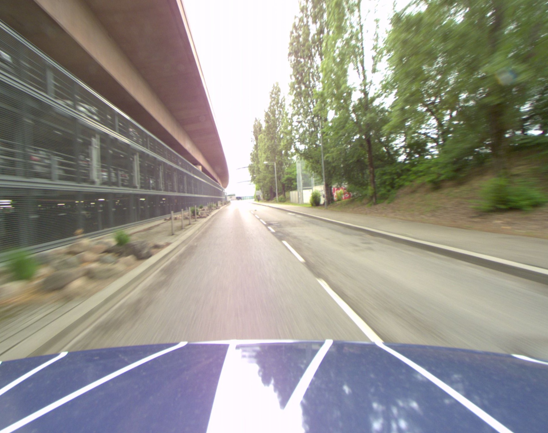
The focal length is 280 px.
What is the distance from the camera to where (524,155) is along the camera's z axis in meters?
15.8

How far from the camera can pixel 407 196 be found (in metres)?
20.4

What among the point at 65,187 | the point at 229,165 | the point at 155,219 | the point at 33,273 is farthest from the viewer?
the point at 229,165

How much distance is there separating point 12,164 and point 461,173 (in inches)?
766

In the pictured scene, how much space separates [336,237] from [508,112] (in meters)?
7.54

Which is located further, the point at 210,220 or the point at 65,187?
the point at 210,220

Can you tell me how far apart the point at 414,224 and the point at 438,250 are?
6.08 metres

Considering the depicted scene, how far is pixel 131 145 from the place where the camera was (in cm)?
1394

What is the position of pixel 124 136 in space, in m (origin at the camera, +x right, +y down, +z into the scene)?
(-8.86, -4.69, 15.25)

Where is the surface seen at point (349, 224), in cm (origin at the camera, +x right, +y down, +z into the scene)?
(343, 35, 1430)

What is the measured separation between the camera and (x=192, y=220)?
17.6m

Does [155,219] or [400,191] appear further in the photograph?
[400,191]

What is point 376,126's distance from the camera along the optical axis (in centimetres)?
2144

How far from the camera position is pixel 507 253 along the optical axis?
752cm

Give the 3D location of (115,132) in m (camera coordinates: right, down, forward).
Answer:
(-7.60, -3.99, 12.32)

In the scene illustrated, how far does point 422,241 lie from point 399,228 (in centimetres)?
296

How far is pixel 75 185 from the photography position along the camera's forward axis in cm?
899

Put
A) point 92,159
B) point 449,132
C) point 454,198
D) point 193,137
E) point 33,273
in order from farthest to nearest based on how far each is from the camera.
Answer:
point 193,137, point 449,132, point 454,198, point 92,159, point 33,273

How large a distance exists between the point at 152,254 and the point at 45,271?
2.53 meters

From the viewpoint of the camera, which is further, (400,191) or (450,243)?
(400,191)

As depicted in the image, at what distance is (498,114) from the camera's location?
1160 cm

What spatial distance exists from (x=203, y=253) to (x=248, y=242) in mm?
2297

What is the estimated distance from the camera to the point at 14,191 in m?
6.16
